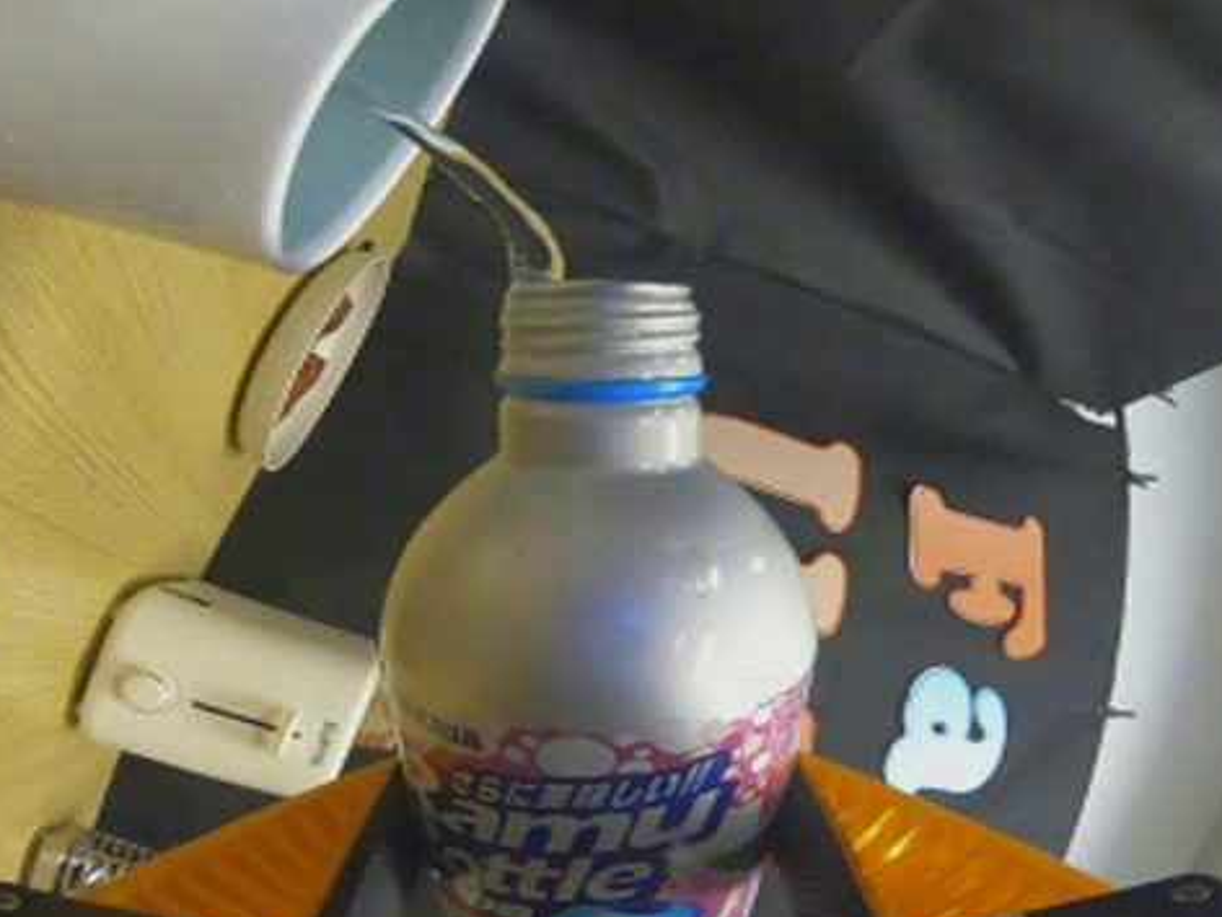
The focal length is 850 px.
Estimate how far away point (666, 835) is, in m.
0.106
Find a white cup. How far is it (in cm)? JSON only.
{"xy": [120, 40], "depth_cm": 7.9}
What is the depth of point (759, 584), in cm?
10.7
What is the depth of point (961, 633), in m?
0.914
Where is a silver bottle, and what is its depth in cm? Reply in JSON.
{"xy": [604, 617], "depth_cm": 9.9}
